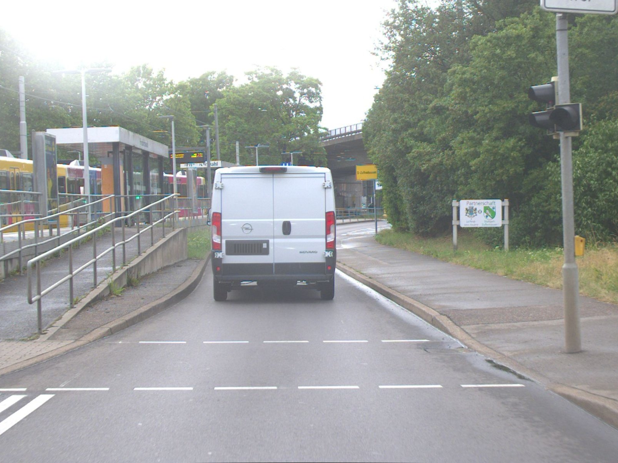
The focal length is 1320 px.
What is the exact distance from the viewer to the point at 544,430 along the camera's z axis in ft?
29.0

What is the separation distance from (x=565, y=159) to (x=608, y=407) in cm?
2169

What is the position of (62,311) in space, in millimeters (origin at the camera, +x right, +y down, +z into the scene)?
(-3208, 1033, 17184)

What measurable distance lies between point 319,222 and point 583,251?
8.03 m

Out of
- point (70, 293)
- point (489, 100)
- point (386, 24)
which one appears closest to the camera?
point (70, 293)

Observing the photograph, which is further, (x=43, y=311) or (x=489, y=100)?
(x=489, y=100)

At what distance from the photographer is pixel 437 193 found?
1710 inches

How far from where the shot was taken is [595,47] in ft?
108

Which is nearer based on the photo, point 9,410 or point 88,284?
point 9,410

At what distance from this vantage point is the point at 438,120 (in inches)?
1518

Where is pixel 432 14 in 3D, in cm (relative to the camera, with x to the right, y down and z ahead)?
(392, -688, 4228)

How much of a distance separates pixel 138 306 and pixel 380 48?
25.6 meters

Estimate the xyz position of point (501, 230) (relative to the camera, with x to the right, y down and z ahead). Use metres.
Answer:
(4.88, -0.03, 33.55)

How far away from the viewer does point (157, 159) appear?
42.9 m

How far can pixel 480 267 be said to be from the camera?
85.5 feet

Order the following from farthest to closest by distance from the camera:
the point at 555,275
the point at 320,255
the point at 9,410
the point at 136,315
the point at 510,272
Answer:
the point at 510,272
the point at 555,275
the point at 320,255
the point at 136,315
the point at 9,410

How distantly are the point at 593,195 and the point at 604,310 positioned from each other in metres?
14.2

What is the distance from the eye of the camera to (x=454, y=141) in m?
37.4

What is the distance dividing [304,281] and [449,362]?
26.6ft

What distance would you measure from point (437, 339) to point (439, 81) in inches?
1072

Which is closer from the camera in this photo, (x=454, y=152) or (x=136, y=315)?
(x=136, y=315)

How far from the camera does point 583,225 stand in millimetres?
31321

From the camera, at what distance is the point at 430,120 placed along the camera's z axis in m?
38.6
